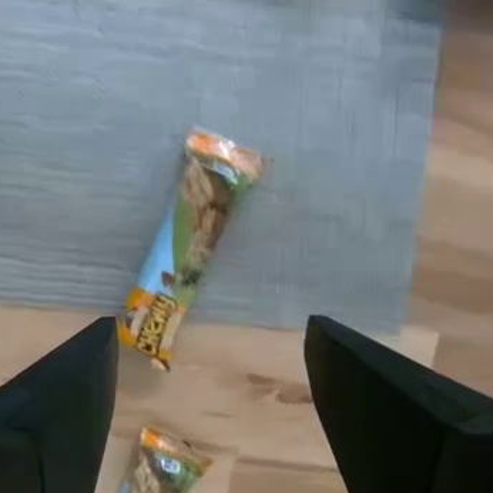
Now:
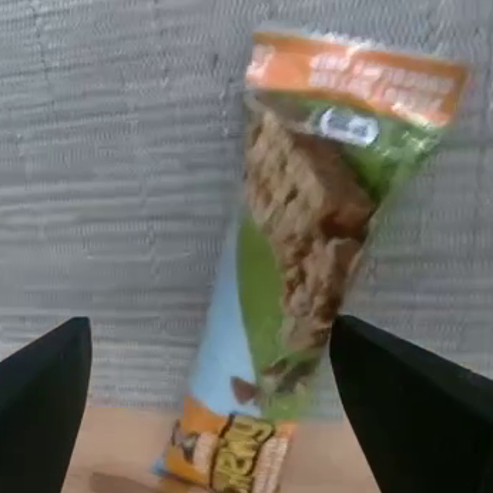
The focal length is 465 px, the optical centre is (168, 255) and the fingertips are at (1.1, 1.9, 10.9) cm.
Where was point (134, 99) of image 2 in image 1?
[135, 143]
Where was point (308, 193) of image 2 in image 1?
[207, 190]
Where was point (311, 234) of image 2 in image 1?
[206, 207]
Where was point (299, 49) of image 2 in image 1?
[209, 137]
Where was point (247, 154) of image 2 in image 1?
[185, 171]
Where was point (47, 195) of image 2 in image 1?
[77, 178]
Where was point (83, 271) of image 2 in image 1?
[87, 221]
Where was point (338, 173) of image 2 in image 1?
[219, 185]
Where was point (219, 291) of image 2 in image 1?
[163, 227]
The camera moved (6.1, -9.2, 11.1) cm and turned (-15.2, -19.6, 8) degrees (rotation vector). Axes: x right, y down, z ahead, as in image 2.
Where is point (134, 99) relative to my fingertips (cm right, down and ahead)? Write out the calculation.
Match in image 1: (135, 143)
Lens distortion: small
With the camera's turn undone = (135, 143) rotated by (15.2, 19.6, -8) degrees = (276, -12)
Shift in x = 276 − 134 = 142 px
Pixels from centre = 276 − 168 = 108 px
Depth = (focal length × move right − pixels from centre × move ahead) ÷ shift = (465 × 6.1 − 108 × 11.1) ÷ 142 = (2836.5 − 1198.8) ÷ 142 = 1637.7 ÷ 142 = 11.5 cm
Right of the camera = (x − centre x) × depth ÷ focal length = (134 − 168) × 11.5 ÷ 465 = -0.8 cm
Down from the camera = (y − centre y) × depth ÷ focal length = (99 − 255) × 11.5 ÷ 465 = -3.9 cm
Offset = (right, down, depth) − fingertips = (-0.8, -3.9, 11.5) − (1.1, 1.9, 10.9) = (-1.9, -5.8, 0.6) cm
If I closed now, would that point be between the fingertips? no
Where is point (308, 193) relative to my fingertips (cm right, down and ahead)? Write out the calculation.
Match in image 1: (207, 190)
Lens distortion: small
With the camera's turn undone = (207, 190) rotated by (15.2, 19.6, -8) degrees = (369, 24)
Shift in y = 24 − 193 = -169 px
Pixels from centre = 24 − 255 = -231 px
Depth = (focal length × move down − pixels from centre × move ahead) ÷ shift = (465 × (-9.2) − (-231) × 11.1) ÷ (-169) = (-4278 − (-2564.1)) ÷ (-169) = -1713.9 ÷ (-169) = 10.1 cm
Right of the camera = (x − centre x) × depth ÷ focal length = (308 − 168) × 10.1 ÷ 465 = 3.0 cm
Down from the camera = (y − centre y) × depth ÷ focal length = (193 − 255) × 10.1 ÷ 465 = -1.3 cm
Offset = (right, down, depth) − fingertips = (3.0, -1.3, 10.1) − (1.1, 1.9, 10.9) = (1.9, -3.2, -0.8) cm
If I closed now, would that point be between the fingertips? no
